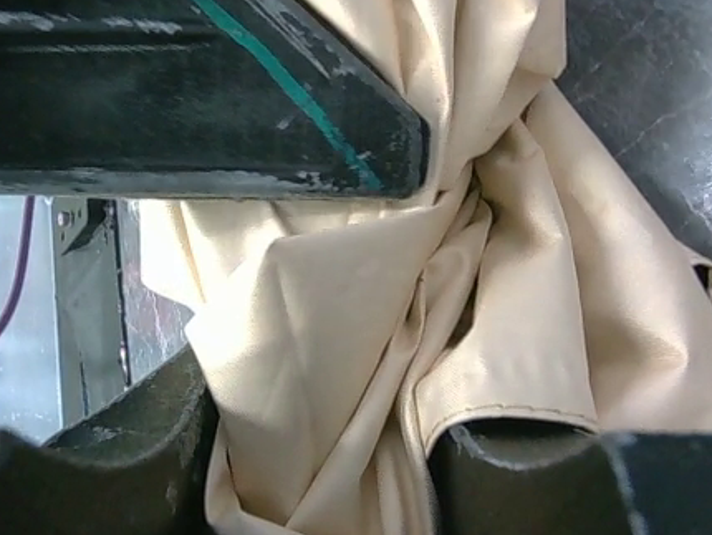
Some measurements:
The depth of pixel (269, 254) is 84 mm.
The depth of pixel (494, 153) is 105 mm.
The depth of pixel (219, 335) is 87 mm.
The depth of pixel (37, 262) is 463 mm.
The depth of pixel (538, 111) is 111 mm.
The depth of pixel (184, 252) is 106 mm.
